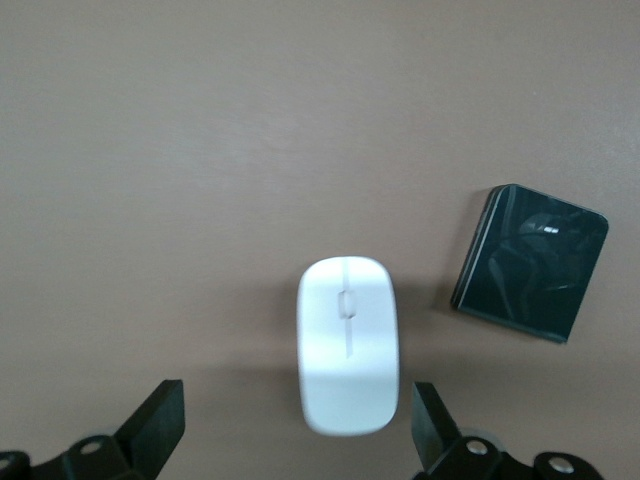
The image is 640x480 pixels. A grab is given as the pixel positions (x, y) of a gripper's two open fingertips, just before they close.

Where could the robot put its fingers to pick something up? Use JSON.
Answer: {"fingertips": [[282, 348], [411, 344]]}

